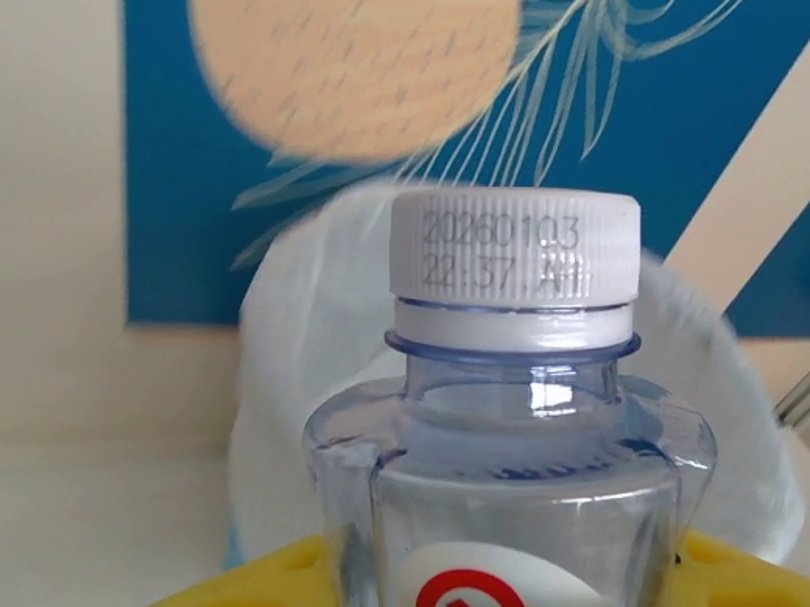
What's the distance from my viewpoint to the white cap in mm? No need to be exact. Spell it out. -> Seventy-three millimetres.
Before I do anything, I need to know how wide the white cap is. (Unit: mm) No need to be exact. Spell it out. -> Nineteen millimetres.
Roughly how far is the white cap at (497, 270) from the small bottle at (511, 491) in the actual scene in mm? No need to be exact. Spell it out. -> Twenty-six millimetres.
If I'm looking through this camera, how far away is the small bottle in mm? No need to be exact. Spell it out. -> Sixty-four millimetres.
